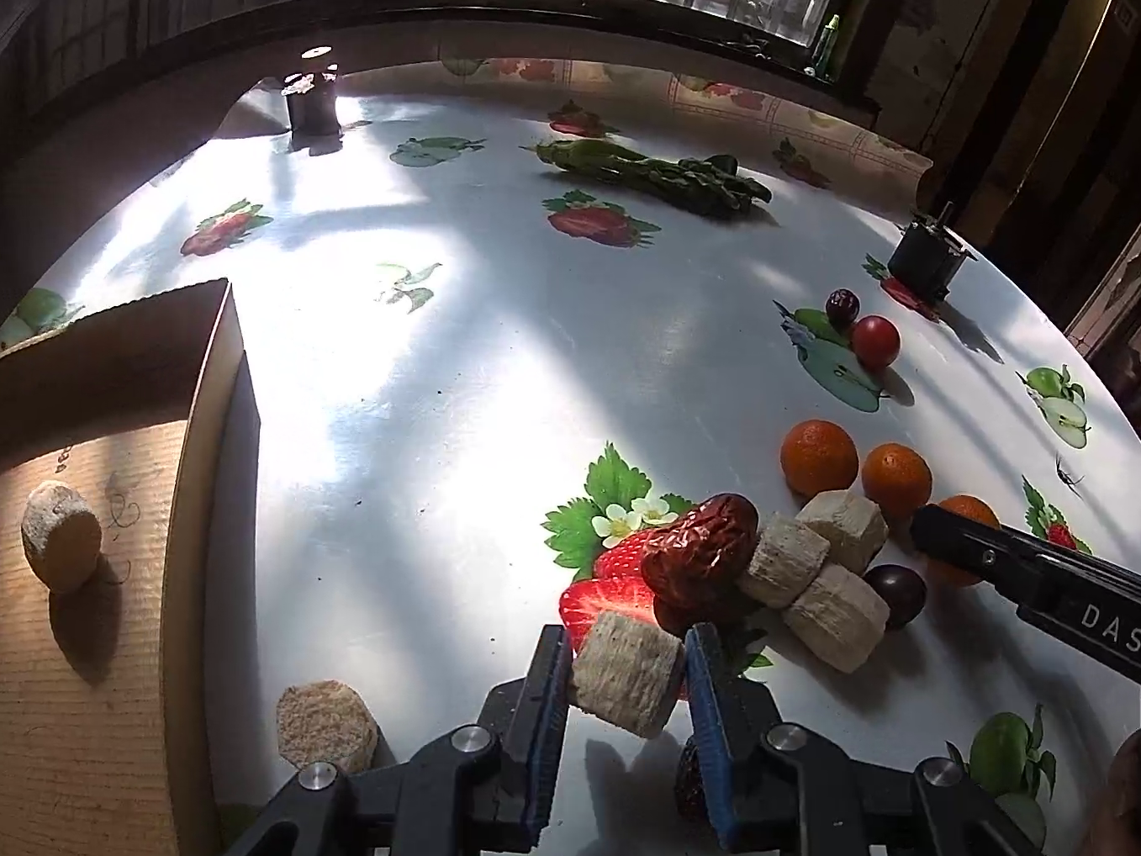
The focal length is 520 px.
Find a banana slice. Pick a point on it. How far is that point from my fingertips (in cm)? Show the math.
Where the fingertips would meet: at (628, 638), depth ≈ 13.1 cm
Banana slice: at (788, 558), depth ≈ 15.1 cm
Ahead = object depth - fingertip depth = 15.1 - 13.1 = 2.0 cm
Right of the fingertips ≈ 4.8 cm
Down from the fingertips ≈ -1.8 cm
Straight-line distance = √(ahead² + right² + down²) = √(2.0² + 4.8² + (-1.8)²) = 5.5 cm
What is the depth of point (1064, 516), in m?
0.251
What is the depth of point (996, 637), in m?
0.183
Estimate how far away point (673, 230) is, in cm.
31.4
